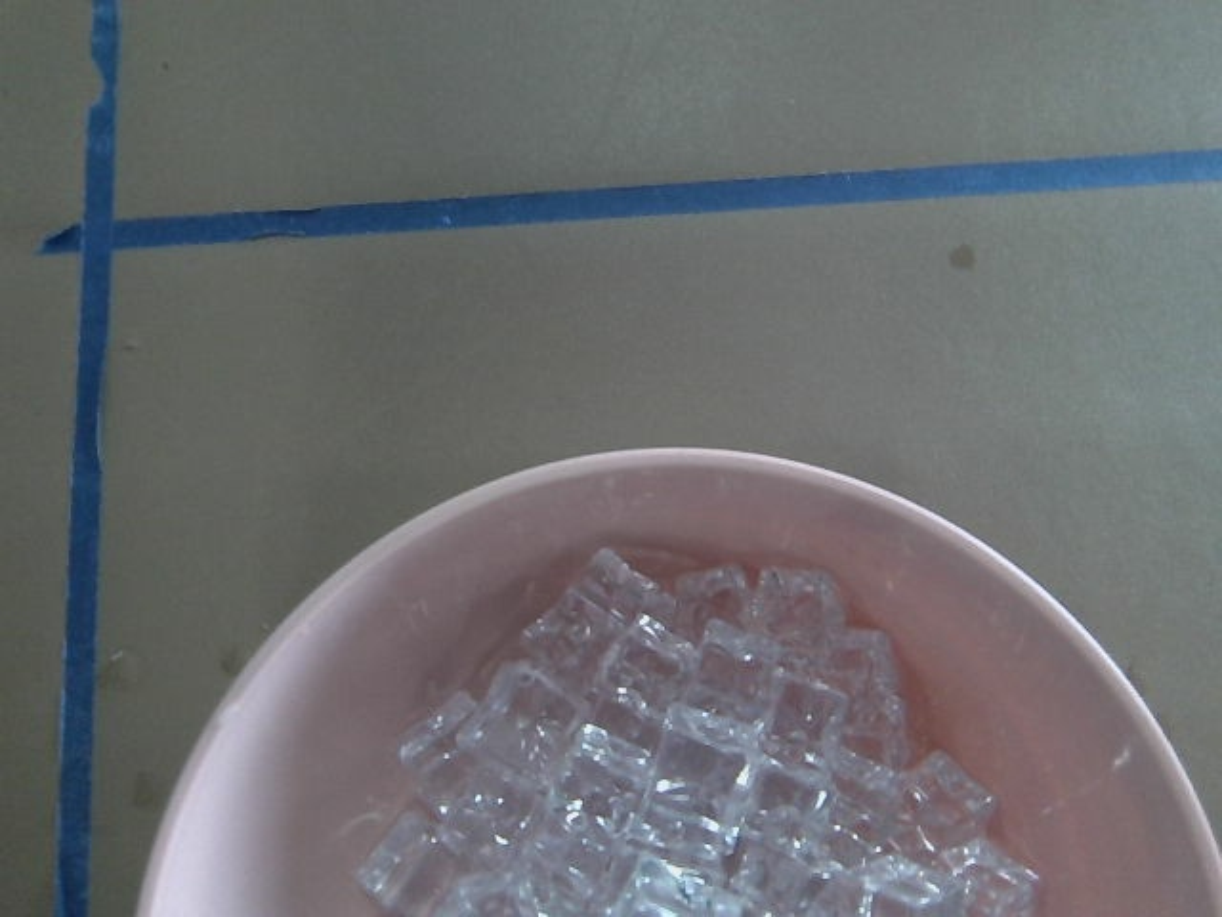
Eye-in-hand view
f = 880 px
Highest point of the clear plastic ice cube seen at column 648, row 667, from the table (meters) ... 0.047
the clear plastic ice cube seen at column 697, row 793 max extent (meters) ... 0.034
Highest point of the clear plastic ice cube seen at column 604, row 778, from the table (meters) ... 0.051
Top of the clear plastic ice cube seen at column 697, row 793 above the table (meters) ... 0.052
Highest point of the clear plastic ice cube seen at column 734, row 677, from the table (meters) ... 0.048
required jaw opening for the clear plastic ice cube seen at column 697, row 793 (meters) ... 0.022
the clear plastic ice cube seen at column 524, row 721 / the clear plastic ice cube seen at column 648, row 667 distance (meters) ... 0.034
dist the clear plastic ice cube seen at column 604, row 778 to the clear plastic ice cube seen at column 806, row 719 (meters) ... 0.052
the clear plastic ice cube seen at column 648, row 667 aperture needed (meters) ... 0.020
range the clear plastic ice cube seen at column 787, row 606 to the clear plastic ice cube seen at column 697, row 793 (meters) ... 0.051
